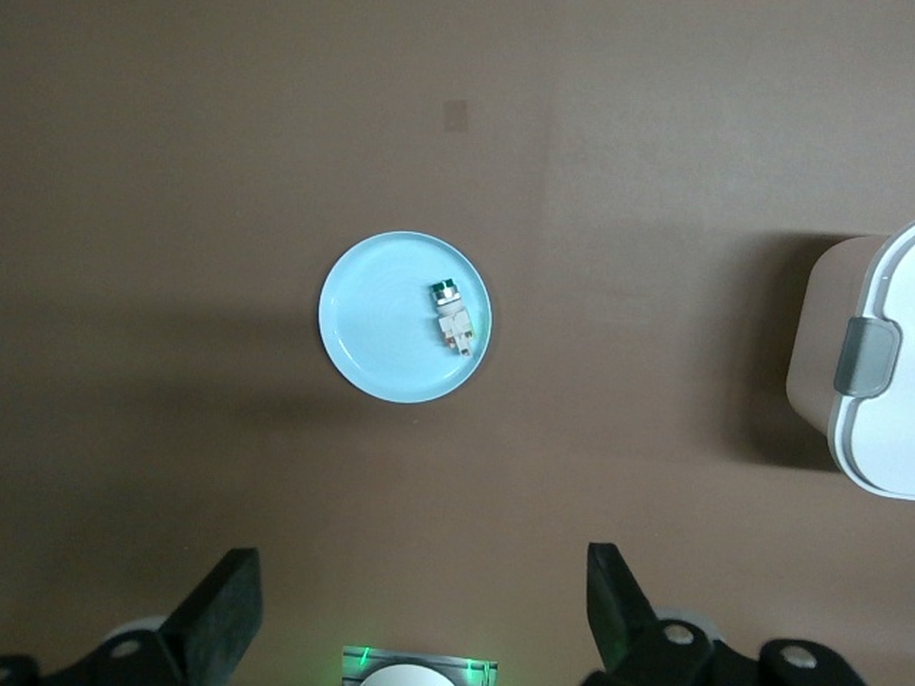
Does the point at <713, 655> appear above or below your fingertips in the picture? Below.
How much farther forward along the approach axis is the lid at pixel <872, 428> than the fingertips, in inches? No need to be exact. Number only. 11
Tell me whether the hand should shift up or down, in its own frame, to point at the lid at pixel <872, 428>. down
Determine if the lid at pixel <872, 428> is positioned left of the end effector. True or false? False.
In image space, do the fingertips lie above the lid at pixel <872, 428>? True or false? False.
